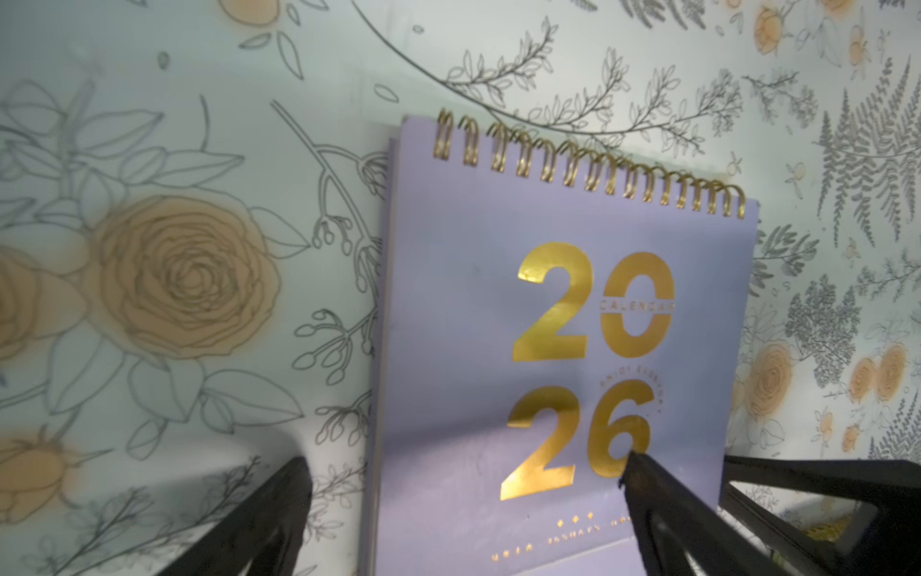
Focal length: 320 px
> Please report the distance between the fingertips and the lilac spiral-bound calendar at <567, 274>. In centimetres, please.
It measures 7.1 cm.
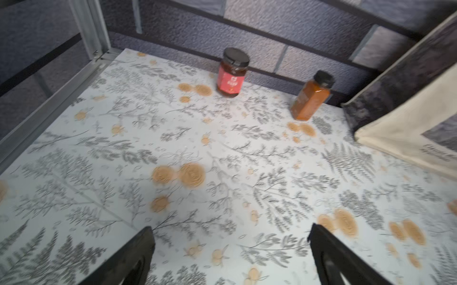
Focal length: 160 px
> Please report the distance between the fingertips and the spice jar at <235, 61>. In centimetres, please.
It measures 29.1 cm.
